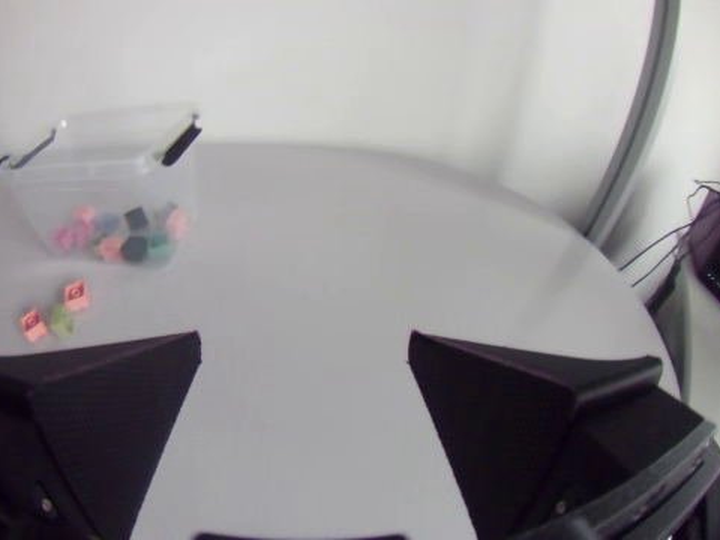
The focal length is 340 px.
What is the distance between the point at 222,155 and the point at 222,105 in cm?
11.4

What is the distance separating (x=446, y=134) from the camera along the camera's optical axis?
705 millimetres

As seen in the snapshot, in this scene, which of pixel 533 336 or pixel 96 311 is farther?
pixel 533 336

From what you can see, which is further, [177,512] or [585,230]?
[585,230]

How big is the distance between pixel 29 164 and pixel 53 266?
168mm

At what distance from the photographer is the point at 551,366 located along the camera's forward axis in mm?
64

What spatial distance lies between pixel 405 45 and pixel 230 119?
40.5 centimetres

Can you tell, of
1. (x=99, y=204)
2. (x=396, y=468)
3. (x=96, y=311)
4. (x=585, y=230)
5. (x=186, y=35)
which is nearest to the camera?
(x=396, y=468)

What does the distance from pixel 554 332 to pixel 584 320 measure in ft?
0.26

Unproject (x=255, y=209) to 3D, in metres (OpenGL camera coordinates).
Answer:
(-0.166, 0.098, -0.523)

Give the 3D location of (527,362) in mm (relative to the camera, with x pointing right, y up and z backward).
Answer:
(38, -21, -69)

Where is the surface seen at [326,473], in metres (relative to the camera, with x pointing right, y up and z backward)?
(-0.024, -0.185, -0.271)

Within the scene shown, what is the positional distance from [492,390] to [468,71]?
71.0 centimetres

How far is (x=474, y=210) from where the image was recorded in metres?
0.60

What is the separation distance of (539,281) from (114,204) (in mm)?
598

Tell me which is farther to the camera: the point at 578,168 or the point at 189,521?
the point at 578,168

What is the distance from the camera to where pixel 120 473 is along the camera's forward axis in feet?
0.18

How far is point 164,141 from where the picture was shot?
12.06 inches

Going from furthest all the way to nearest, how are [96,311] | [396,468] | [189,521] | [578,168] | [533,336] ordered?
[578,168] → [533,336] → [96,311] → [396,468] → [189,521]

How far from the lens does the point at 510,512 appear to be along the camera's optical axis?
0.06 m

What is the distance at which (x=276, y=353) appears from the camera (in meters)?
0.35

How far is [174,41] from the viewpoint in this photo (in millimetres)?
506

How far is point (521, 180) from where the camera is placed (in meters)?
0.79
